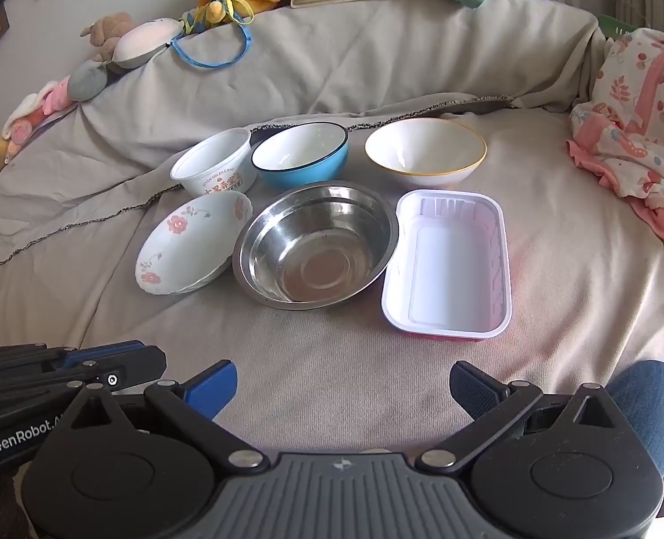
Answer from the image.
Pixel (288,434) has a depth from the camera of 26.2 cm.
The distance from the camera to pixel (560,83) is 50.4 cm.
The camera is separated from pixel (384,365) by 28.5 cm.
